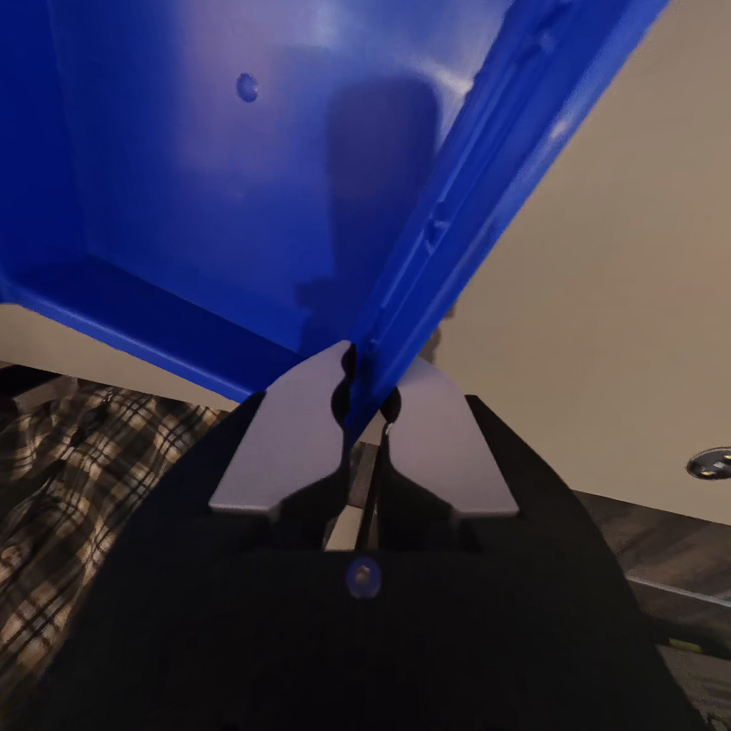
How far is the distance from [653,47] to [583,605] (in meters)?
0.177

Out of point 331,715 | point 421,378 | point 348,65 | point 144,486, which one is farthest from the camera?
point 144,486

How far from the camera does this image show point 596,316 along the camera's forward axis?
6.66 inches

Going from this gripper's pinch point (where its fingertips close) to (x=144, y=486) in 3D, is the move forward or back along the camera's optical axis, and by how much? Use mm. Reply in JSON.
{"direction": "forward", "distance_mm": 206}

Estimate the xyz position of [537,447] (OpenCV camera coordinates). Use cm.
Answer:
(13.2, 6.3, 23.5)

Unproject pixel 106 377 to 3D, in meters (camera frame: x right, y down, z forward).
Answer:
(-0.245, 0.011, 0.289)

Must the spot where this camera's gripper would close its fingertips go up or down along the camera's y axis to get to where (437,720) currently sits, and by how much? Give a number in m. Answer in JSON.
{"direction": "down", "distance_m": 0.052}

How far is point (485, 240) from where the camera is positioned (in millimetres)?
71

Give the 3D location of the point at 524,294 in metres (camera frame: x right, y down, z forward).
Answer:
(0.088, -0.039, 0.170)

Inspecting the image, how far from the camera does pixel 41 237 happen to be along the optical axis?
6.91 inches

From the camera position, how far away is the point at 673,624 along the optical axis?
72.27 inches

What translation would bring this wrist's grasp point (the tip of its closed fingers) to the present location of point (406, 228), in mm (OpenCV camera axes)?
(20, -58, 8)

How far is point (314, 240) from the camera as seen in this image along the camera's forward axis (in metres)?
0.170

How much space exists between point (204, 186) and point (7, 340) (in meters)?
0.284

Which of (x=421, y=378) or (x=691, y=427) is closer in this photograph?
(x=421, y=378)

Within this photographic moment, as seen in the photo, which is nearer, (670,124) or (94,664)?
(94,664)

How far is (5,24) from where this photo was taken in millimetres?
128

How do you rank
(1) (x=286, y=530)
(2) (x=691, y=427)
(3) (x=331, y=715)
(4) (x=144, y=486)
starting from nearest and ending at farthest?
(3) (x=331, y=715), (1) (x=286, y=530), (2) (x=691, y=427), (4) (x=144, y=486)

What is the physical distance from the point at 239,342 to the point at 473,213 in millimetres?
170

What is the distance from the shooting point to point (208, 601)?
46 millimetres

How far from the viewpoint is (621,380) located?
7.43 inches

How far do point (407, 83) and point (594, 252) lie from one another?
11.6cm

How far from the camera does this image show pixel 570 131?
0.057 m

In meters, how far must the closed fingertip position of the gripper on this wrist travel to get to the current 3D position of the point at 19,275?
0.203

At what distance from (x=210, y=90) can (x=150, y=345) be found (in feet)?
0.442

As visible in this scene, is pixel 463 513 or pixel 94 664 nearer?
pixel 94 664

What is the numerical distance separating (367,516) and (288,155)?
91.0cm
